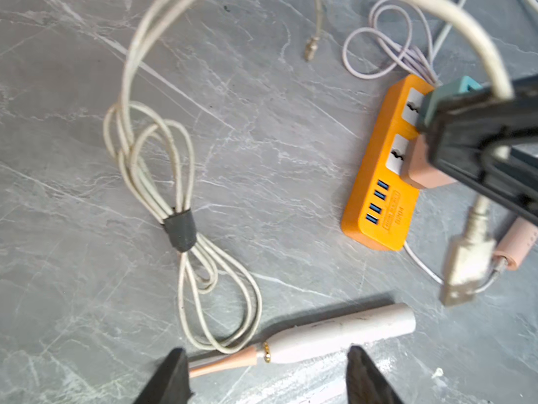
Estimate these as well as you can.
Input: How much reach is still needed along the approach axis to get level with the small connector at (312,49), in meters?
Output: 0.287
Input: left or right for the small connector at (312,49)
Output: right
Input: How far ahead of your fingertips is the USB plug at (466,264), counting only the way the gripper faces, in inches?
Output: 1.1
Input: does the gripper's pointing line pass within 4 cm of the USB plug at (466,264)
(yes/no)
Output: no
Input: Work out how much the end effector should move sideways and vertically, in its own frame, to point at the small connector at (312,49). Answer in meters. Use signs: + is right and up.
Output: (0.043, 0.045)
